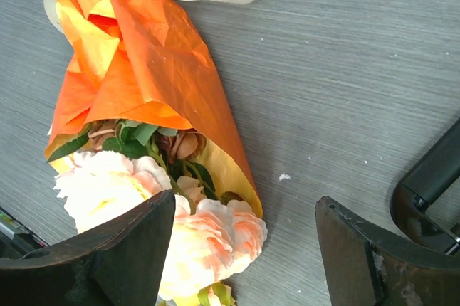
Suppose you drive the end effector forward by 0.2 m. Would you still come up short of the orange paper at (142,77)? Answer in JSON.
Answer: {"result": false}
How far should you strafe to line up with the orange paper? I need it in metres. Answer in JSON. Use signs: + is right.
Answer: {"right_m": -0.064}
